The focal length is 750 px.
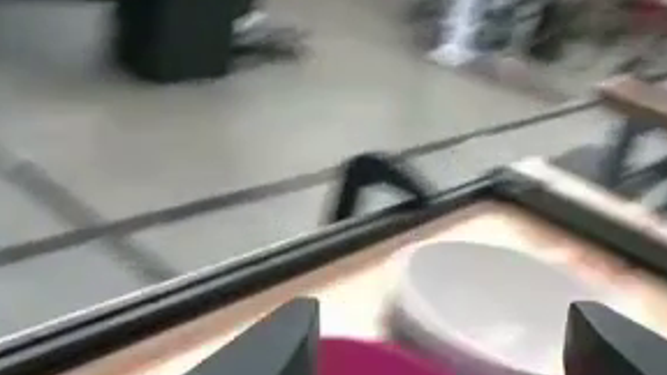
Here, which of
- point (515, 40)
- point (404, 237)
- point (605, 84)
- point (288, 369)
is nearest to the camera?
point (288, 369)

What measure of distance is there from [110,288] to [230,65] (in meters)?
2.278

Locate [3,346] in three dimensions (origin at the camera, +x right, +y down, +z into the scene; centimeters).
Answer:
(-17.7, 8.6, 41.4)

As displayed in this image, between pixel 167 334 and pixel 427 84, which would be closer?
pixel 167 334

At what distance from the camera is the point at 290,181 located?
10.108 ft

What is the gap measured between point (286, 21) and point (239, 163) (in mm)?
2447

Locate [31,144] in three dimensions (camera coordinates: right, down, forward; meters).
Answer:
(-1.099, -0.155, 2.828)

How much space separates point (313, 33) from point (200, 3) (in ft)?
5.129

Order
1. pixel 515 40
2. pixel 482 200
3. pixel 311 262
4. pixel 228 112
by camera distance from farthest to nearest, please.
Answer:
pixel 515 40 > pixel 228 112 > pixel 482 200 > pixel 311 262

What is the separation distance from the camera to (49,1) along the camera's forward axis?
369.8cm

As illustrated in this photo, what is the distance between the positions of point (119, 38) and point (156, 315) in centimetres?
359.3

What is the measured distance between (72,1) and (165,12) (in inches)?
18.43

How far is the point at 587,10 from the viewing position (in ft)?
15.940

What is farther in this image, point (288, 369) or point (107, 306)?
point (107, 306)

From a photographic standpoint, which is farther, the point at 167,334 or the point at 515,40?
the point at 515,40

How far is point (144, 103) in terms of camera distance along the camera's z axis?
11.612 ft

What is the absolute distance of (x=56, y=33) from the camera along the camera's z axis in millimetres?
4189

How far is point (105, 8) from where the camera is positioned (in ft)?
14.069

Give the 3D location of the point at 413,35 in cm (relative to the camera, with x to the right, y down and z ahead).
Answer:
(61.9, -115.5, 573.6)

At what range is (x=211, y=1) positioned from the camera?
12.622 ft

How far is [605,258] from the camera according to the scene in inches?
29.63

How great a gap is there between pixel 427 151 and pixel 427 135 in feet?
0.904

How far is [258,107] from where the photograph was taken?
3.871 m
